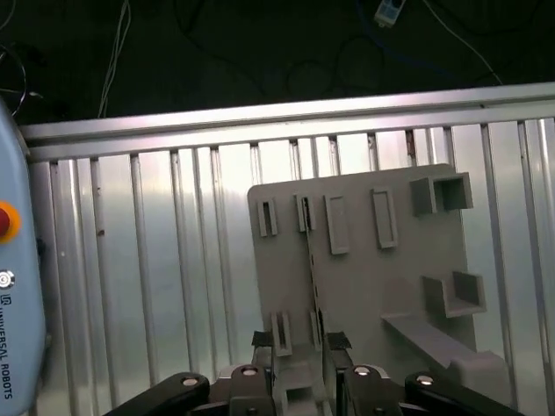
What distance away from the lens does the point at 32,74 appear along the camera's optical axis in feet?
3.86

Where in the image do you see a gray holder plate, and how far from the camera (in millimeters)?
[375,279], 340 millimeters

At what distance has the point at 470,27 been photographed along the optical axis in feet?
4.02

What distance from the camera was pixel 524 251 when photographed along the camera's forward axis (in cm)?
35.3

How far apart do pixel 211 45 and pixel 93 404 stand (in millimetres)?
1134

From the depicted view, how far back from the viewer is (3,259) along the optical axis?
29.7 centimetres

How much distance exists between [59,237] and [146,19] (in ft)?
3.63

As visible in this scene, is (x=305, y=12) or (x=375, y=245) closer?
(x=375, y=245)

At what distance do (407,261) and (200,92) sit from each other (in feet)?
3.35

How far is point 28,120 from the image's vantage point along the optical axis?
1.17m

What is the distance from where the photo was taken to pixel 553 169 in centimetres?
35.8

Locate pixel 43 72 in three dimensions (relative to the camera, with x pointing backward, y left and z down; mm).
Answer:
(-1177, 796, -462)

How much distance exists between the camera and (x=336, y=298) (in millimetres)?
339

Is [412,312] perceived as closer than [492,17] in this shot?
Yes

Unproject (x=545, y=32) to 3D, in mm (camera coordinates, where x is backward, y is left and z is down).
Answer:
(-1238, -960, -629)

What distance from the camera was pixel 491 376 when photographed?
0.662ft

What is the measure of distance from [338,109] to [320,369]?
259mm

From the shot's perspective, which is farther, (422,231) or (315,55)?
(315,55)
